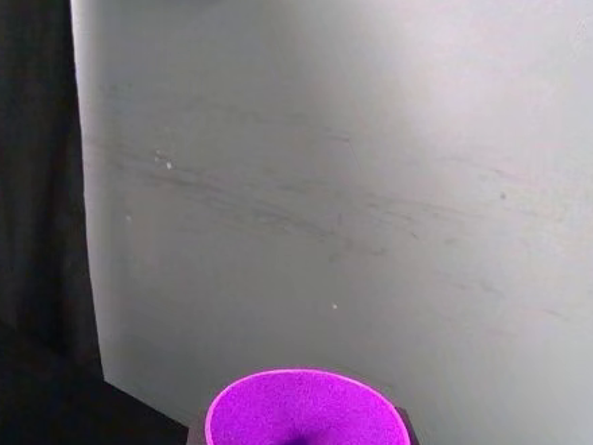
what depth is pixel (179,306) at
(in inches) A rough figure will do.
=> Around 36in.
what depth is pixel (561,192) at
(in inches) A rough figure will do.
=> Around 24in.
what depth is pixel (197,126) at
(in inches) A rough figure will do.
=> Around 32in.
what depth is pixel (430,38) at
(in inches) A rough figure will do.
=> Around 25in.
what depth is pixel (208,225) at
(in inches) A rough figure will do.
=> Around 33in.
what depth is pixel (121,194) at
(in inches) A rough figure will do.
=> Around 36in.
